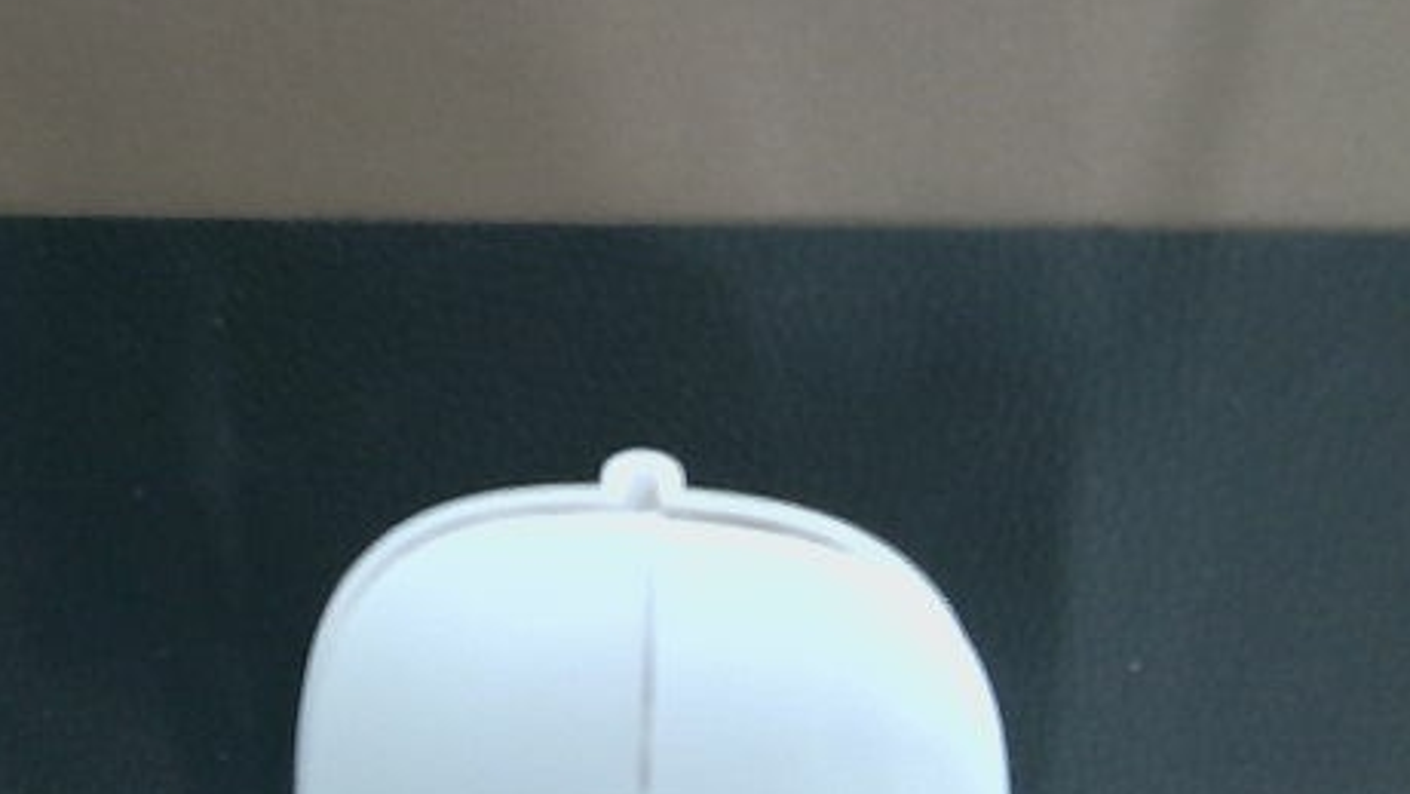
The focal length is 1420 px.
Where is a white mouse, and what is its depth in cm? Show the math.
Location: (648, 737)
Edges: (298, 728), (1000, 728)
Size in the image = 1000 − 298 = 702 px
Actual size ≈ 6.9 cm
Depth = focal length × actual size ÷ size in the image = 1420 × 6.9 ÷ 702 = 14.0 cm
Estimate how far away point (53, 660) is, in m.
0.158
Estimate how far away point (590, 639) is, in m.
0.131
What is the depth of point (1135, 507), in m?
0.146
